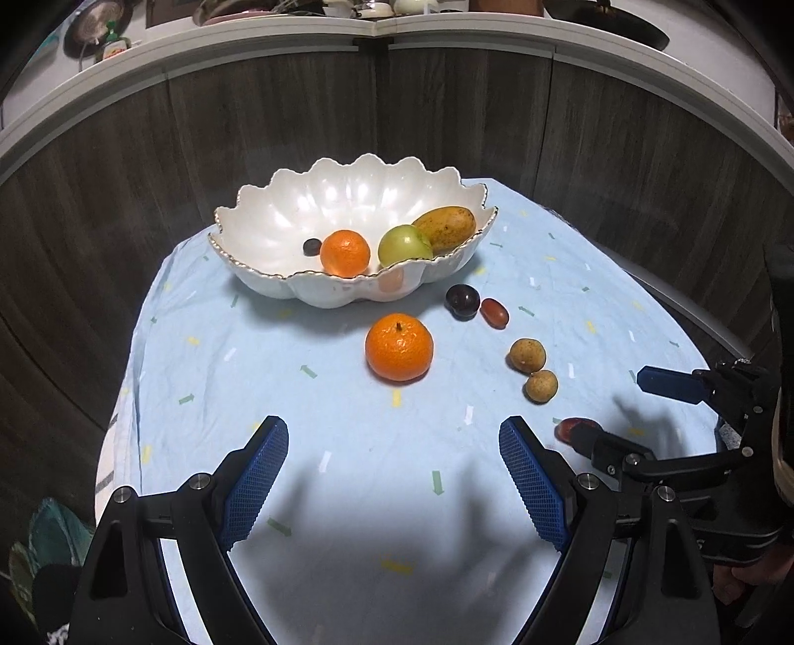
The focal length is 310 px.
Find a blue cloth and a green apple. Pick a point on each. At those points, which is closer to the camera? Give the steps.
Blue cloth: pixel (347, 471), depth ≈ 16.2 cm
Green apple: pixel (402, 244), depth ≈ 24.3 cm
Compare the depths: 16.2 < 24.3
Answer: blue cloth
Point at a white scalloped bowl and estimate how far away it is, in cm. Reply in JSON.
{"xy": [278, 228], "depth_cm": 32.2}
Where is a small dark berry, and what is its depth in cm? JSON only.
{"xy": [311, 245], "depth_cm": 29.4}
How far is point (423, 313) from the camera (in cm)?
25.1
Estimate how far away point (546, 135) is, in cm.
38.0
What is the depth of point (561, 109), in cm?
33.1
